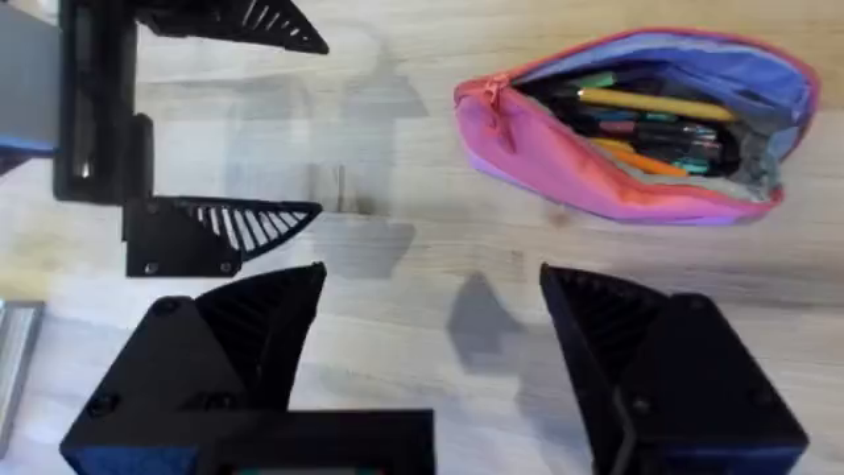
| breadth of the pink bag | 11.5 cm. |
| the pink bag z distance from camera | 30.3 cm. |
